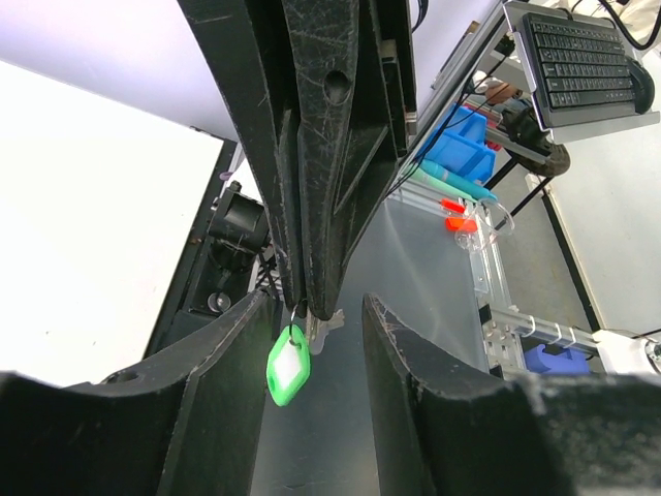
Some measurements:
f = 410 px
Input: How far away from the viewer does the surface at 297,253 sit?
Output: Maybe 5.6 inches.
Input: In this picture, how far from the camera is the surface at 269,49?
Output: 4.9 inches from the camera.
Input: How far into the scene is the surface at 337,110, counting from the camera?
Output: Looks like 4.9 inches.
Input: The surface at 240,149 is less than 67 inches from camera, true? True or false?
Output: true
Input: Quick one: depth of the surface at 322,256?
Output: The surface at 322,256 sits about 5.6 inches away.
